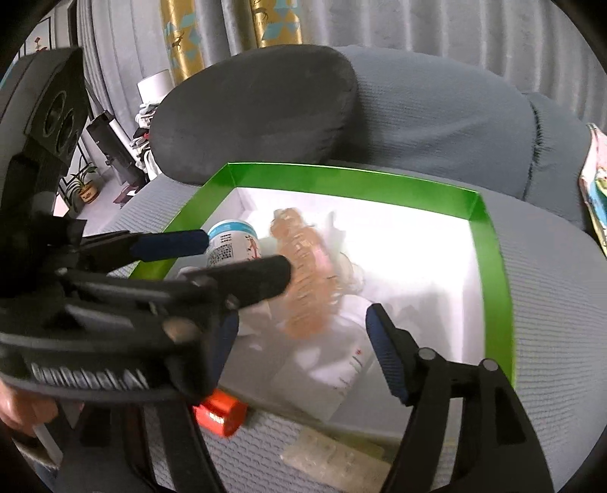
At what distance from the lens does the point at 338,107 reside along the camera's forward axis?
0.717 feet

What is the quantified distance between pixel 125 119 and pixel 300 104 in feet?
5.151

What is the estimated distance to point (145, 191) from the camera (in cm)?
37.8

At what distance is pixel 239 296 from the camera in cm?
7.8

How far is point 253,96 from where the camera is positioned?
0.270m

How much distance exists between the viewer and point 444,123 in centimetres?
30.0

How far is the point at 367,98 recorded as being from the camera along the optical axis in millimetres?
324

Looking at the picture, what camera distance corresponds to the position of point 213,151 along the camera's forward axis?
296 millimetres

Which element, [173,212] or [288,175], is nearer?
[288,175]

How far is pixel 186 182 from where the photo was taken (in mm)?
360

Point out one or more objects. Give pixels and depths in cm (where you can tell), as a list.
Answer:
- blue label [231,242]: 18.5 cm
- blister pack [334,458]
- green-rimmed white box [341,178]: 21.3 cm

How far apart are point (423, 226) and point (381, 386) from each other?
0.514ft

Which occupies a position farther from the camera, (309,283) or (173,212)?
(173,212)

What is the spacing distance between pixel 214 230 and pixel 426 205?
0.656 feet

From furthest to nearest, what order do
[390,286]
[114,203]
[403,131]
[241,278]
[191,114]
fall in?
[114,203]
[403,131]
[191,114]
[390,286]
[241,278]

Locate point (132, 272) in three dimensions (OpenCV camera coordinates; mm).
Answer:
(-137, 19, 148)

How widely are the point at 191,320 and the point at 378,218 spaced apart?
0.689ft

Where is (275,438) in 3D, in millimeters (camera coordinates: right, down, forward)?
(-21, 135, 123)
